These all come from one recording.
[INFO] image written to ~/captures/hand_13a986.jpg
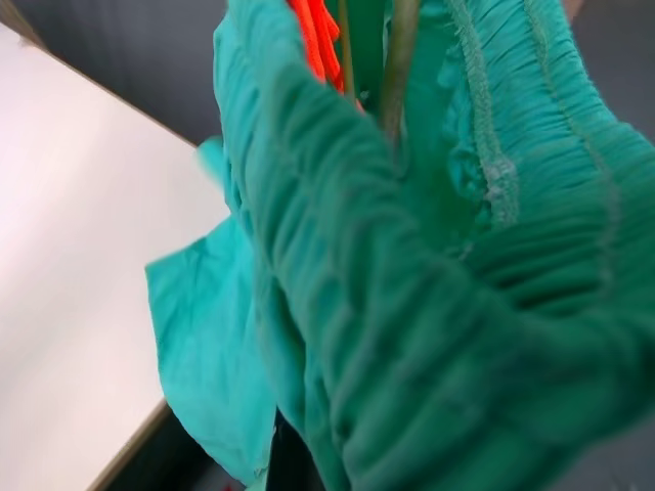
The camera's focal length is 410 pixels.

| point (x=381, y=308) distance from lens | 66 mm. |
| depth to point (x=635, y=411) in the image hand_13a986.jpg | 63 mm. |
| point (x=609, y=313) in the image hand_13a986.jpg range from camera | 76 mm. |
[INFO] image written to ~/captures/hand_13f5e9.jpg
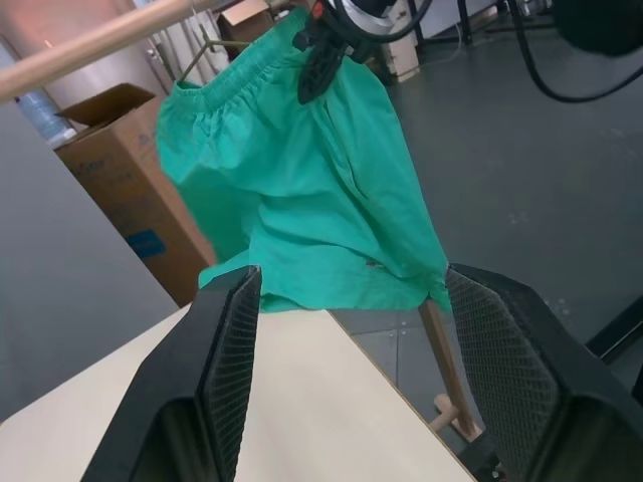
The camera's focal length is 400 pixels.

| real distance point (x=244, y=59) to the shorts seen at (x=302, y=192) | 139 mm. |
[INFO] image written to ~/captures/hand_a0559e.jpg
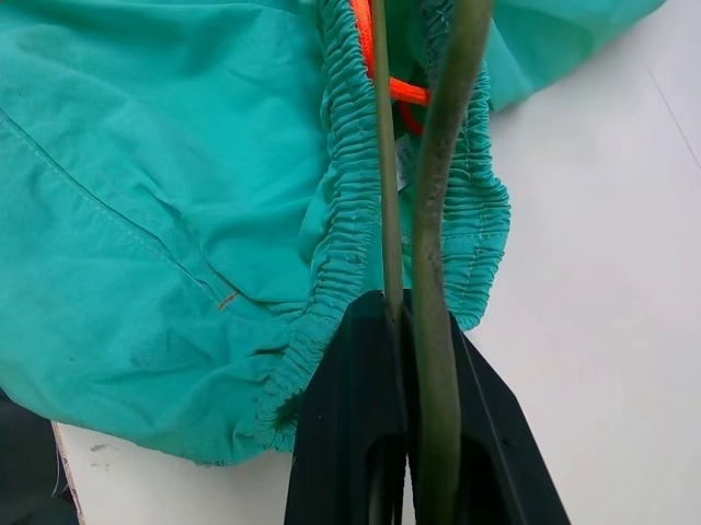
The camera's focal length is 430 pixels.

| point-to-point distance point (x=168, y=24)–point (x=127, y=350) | 108 mm. |
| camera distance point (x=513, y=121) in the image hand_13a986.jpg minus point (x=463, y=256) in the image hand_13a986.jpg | 27 mm. |
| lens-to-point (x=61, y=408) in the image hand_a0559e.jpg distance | 109 mm. |
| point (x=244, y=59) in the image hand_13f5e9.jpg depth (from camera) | 370 mm. |
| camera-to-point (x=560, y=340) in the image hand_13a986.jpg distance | 66 mm. |
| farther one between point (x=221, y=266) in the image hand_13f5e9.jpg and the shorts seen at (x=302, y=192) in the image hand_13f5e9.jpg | Point (x=221, y=266) in the image hand_13f5e9.jpg. |
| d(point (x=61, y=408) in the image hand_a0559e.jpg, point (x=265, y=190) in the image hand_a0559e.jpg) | 83 mm. |
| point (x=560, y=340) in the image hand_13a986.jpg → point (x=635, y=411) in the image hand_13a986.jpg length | 15 mm. |
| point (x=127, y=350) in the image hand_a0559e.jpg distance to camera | 110 mm. |
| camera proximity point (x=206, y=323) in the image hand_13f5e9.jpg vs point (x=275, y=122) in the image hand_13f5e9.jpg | Point (x=206, y=323) in the image hand_13f5e9.jpg. |
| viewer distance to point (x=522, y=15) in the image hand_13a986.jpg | 128 mm. |
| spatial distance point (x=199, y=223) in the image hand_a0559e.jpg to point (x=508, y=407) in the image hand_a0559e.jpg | 100 mm. |
